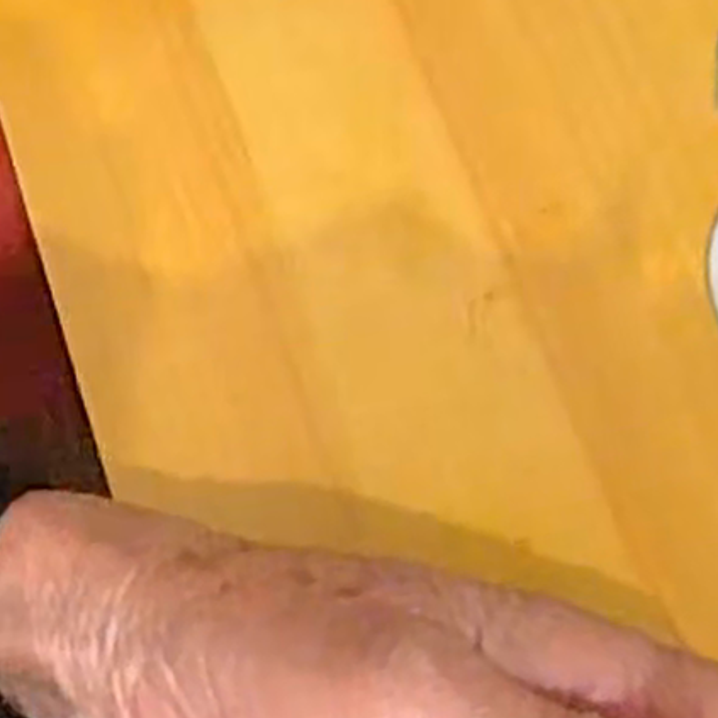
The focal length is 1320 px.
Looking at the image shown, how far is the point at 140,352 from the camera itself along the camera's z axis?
1.001ft

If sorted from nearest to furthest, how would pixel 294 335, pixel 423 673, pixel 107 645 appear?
1. pixel 423 673
2. pixel 107 645
3. pixel 294 335

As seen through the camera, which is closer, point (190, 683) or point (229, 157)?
point (190, 683)

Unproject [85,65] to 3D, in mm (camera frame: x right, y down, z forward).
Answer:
(-70, -75, 336)

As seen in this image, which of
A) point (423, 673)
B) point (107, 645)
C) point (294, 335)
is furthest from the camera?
point (294, 335)

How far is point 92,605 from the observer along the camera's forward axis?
0.236 meters

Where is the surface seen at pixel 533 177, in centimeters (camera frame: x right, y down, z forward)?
(4.0, -4.2, 31.2)

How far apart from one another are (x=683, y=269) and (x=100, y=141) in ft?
0.466

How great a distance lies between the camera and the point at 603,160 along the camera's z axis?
1.027 feet

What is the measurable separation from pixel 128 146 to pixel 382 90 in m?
0.064

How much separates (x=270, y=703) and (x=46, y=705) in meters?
0.060

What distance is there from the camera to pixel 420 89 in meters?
0.322

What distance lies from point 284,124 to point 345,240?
35 mm

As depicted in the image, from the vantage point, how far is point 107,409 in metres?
0.301

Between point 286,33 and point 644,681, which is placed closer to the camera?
point 644,681

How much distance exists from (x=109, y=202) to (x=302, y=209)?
0.156 ft

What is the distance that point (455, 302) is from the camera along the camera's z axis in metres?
0.302

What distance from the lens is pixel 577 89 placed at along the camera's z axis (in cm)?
32.1

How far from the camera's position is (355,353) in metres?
0.300

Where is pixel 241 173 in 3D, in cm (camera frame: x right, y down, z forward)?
(-2.8, -4.5, 31.9)

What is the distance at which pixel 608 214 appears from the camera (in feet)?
1.008

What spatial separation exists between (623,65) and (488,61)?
3.2 centimetres
